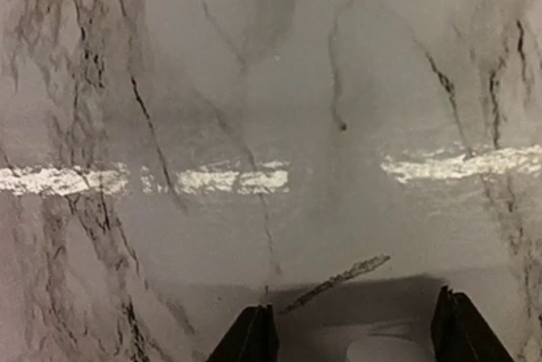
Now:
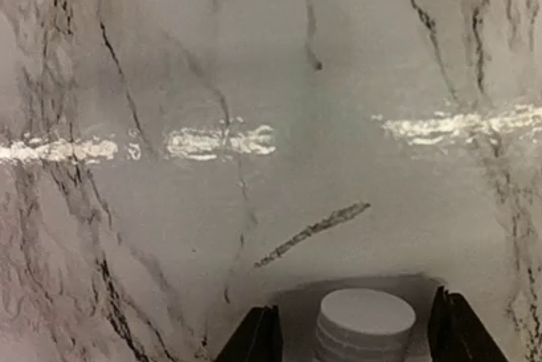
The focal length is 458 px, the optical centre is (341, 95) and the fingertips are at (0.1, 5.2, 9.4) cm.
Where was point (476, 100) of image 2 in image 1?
[492, 158]
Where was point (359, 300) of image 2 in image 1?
[381, 347]
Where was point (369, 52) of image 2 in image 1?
[391, 114]
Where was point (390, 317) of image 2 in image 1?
out of view
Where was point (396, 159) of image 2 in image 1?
[416, 215]
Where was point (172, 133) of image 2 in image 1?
[201, 186]
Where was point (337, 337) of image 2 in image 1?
out of view
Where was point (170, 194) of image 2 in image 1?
[197, 243]
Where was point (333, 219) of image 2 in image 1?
[354, 271]
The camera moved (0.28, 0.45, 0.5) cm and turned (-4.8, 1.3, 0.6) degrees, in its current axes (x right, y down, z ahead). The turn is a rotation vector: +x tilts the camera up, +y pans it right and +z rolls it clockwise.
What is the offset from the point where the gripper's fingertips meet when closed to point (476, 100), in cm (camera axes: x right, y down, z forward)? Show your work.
In image 1: (492, 158)
Lens distortion: too large to triangulate
Estimated depth ≈ 9.4 cm
Right of the camera = (x - centre x) · depth / focal length = (476 - 341) · 9.4 / 458 = 2.8 cm
Down from the camera = (y - centre y) · depth / focal length = (100 - 95) · 9.4 / 458 = 0.1 cm
Offset = (right, down, depth) - fingertips = (2.8, 0.1, 9.4) - (0.1, 5.2, 9.4) = (2.7, -5.1, 0.0) cm
Is that point where the fingertips would close? no
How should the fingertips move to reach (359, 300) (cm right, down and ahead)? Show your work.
In image 1: (381, 347)
Lens distortion: too large to triangulate
Estimated depth ≈ 9.1 cm
Right of the camera ≈ 0.4 cm
Down from the camera ≈ 4.4 cm
Offset = (right, down, depth) - fingertips = (0.4, 4.4, 9.1) - (0.1, 5.2, 9.4) = (0.3, -0.8, -0.3) cm
Is that point where the fingertips would close? yes
